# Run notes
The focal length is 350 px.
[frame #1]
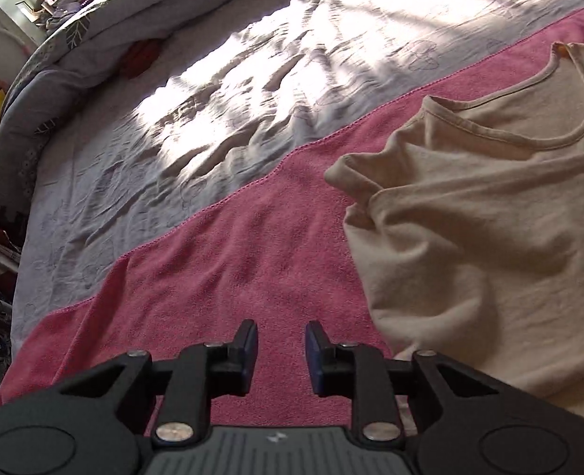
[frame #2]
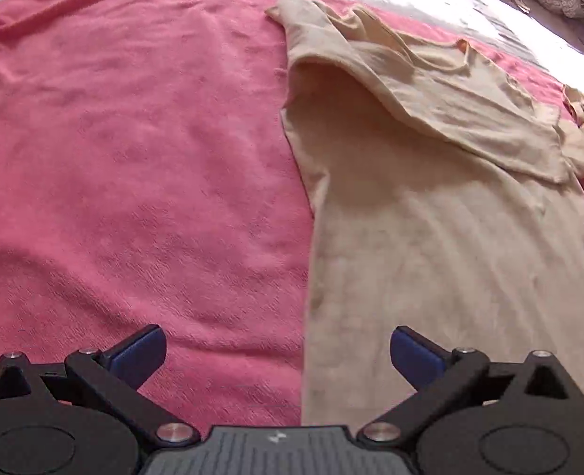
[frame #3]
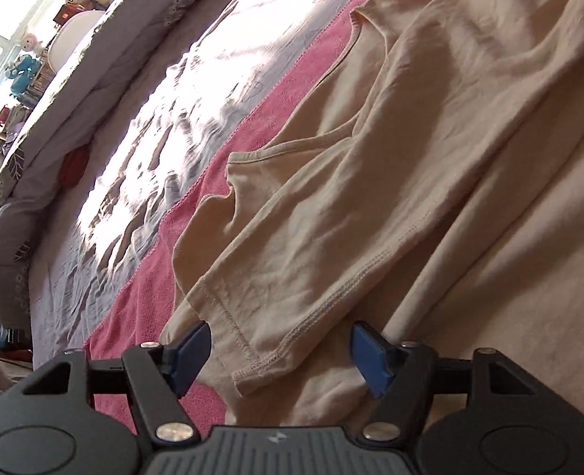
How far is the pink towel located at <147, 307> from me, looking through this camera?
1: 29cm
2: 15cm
1
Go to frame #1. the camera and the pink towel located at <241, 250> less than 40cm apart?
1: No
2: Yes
2
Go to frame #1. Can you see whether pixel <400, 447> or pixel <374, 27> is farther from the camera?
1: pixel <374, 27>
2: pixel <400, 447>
1
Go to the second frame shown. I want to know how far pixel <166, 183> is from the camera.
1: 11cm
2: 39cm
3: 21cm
3
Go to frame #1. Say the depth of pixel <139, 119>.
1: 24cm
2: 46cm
2
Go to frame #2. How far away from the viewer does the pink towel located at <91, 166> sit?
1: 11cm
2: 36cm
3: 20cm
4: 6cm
3
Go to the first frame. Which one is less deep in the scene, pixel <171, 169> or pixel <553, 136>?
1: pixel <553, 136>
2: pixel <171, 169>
1
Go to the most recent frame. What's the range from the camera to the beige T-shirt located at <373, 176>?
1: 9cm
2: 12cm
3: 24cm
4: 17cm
4
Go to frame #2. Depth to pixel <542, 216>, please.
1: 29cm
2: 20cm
1
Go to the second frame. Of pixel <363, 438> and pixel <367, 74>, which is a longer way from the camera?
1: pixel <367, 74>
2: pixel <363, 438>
1
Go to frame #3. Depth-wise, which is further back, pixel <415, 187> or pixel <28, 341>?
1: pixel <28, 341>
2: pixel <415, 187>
1
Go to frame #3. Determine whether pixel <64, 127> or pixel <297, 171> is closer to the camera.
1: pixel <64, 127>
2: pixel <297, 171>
2
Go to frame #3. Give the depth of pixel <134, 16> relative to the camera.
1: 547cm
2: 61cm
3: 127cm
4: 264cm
2
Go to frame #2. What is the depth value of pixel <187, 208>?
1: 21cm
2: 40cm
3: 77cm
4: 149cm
1
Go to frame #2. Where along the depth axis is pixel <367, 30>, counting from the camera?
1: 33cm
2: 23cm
1
